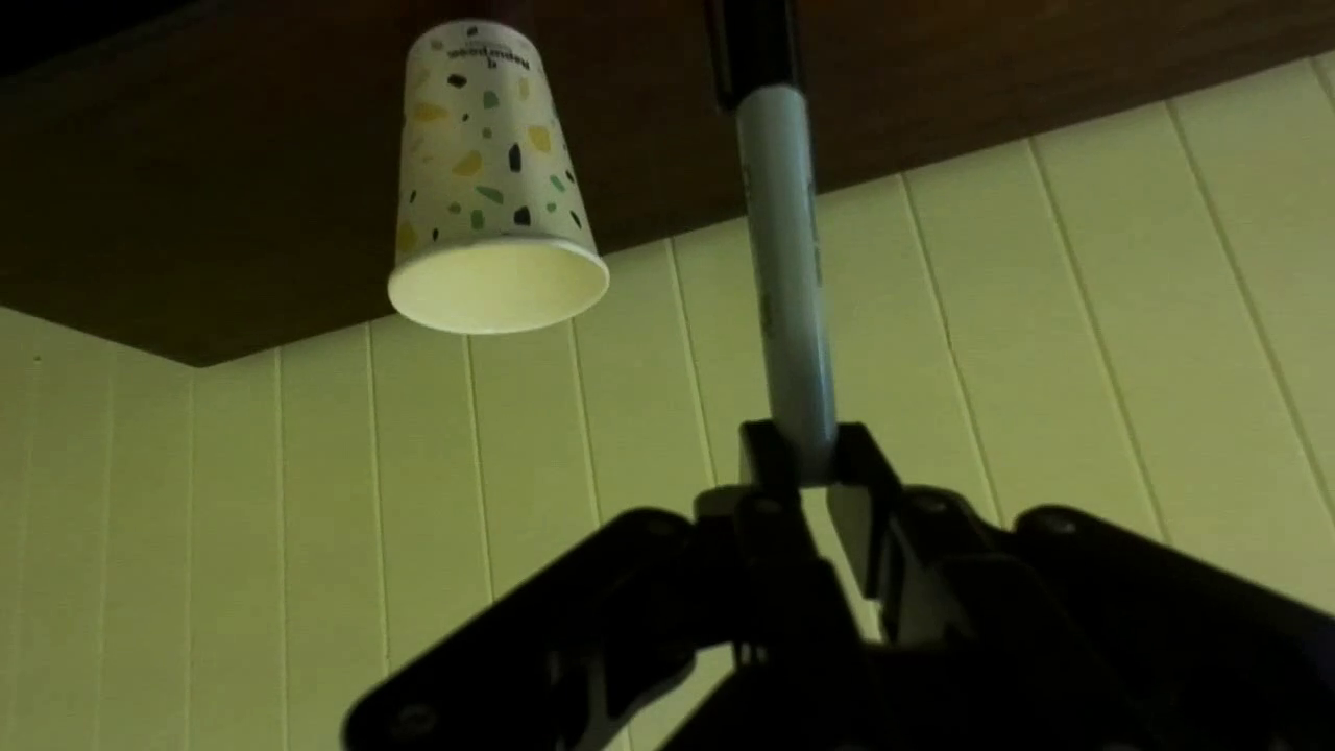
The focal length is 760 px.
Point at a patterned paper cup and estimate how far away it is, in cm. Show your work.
Position in the image: (526, 238)
Edge pixels: (399, 205), (567, 152)
Apparent size = √((567 − 399)² + (205 − 152)²) = 176 px
Actual size ≈ 7.3 cm
Depth = focal length × actual size ÷ apparent size = 760 × 7.3 ÷ 176 = 31.5 cm
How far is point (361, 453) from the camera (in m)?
0.583
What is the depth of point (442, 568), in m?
0.545
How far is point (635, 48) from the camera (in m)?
0.357
